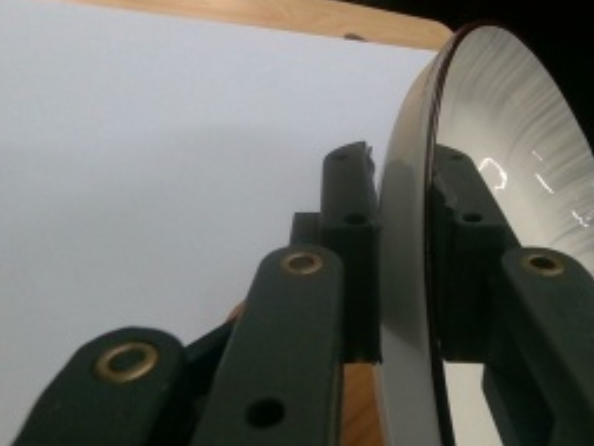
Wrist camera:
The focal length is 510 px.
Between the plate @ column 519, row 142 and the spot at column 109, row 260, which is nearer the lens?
plate @ column 519, row 142

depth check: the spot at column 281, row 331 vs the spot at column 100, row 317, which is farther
spot at column 100, row 317

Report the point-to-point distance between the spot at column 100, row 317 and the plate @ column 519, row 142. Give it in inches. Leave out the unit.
7.2

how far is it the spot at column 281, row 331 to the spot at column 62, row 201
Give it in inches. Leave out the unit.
8.2

